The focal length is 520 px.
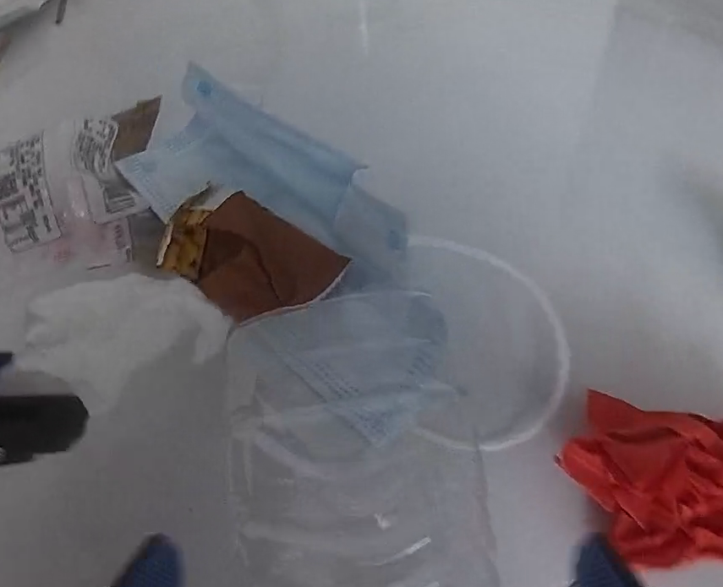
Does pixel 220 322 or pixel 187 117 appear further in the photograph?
pixel 187 117

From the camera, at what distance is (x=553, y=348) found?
0.182 meters

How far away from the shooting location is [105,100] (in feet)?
1.044

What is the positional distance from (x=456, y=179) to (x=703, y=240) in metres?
0.122

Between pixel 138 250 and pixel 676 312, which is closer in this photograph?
pixel 676 312

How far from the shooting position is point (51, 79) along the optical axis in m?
0.366

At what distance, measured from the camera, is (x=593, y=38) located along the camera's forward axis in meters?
0.326

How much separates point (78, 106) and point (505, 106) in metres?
0.285

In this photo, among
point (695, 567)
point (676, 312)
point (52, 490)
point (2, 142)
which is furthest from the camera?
point (2, 142)

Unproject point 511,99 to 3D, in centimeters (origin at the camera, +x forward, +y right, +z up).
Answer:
(27.5, 8.2, 11.3)

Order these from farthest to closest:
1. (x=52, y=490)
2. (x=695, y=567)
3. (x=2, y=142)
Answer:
1. (x=2, y=142)
2. (x=52, y=490)
3. (x=695, y=567)

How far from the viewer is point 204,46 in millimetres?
345

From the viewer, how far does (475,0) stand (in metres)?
0.363

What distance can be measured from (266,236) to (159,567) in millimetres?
124

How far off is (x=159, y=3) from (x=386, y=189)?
1.220ft

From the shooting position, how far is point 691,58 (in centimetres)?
32.1

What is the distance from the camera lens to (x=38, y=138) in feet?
0.629

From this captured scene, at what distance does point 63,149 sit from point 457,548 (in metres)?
0.217

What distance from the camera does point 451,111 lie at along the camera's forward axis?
267 mm

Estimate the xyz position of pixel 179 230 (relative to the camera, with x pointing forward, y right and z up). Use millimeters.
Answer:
(189, -68, 26)

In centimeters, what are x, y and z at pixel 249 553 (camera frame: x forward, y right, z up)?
(14.7, -3.6, -8.0)

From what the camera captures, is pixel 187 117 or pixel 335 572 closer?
pixel 335 572

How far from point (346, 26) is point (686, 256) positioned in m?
0.266
